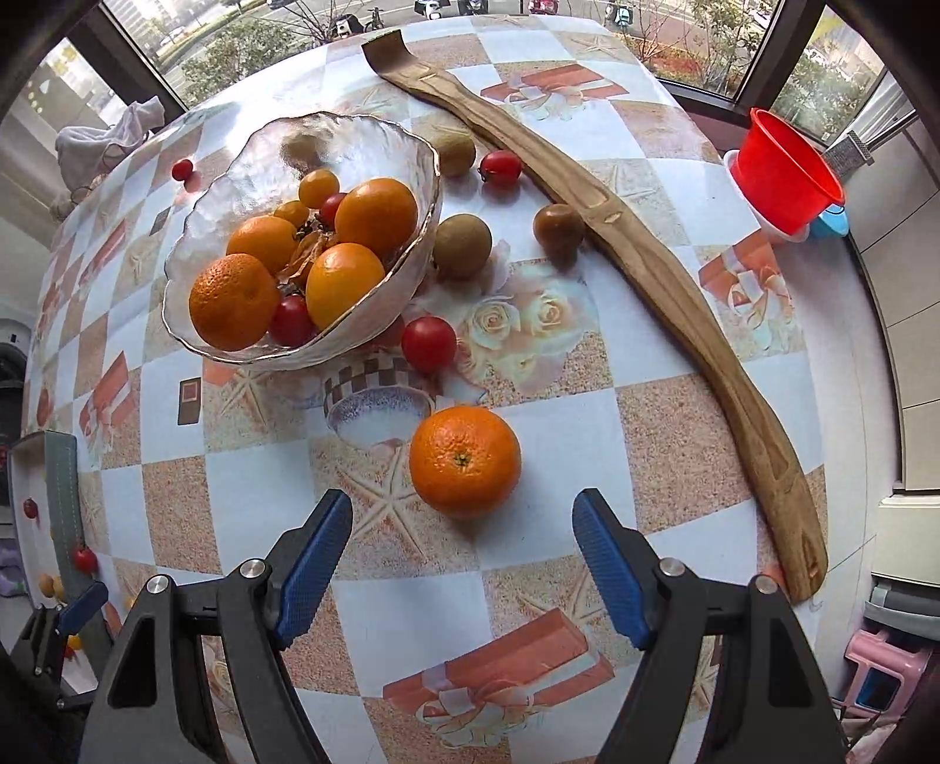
Compare the true physical dimensions of the orange at x=465, y=460 and the red tomato at x=429, y=341. Which is smaller?
red tomato
Relative to the red tomato at x=429, y=341, where is the wooden strip at x=654, y=271 along the camera's left/right, up/down and forward/back axes? Answer in cm. No need to be exact. Use signs: + is left and up and forward.
[-10, 3, 0]
Across the image, toward the orange at x=465, y=460, which way does the wooden strip need to go? Left or right?
left
Where is the orange at x=465, y=460 vertically in the frame compared to the wooden strip, up or down?
down
